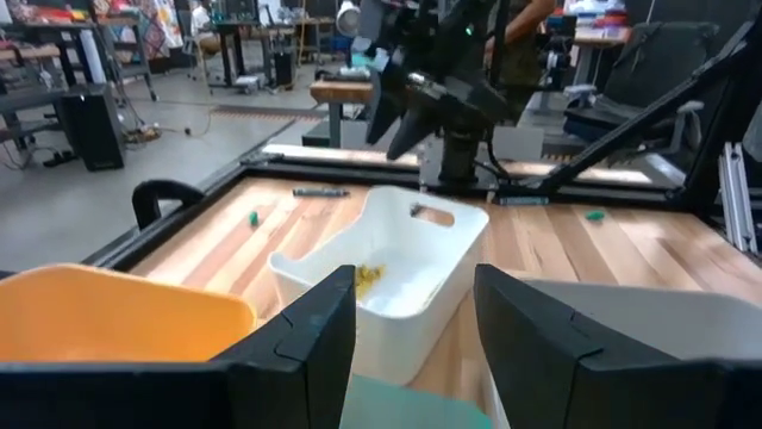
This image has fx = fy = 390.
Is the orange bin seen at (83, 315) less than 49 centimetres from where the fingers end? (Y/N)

Y

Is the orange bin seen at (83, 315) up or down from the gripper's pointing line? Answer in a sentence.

Go down.

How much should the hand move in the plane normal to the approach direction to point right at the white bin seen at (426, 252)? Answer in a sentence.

Go 4 centimetres to the right and 13 centimetres down.

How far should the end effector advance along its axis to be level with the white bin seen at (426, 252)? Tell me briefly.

30 centimetres or so.

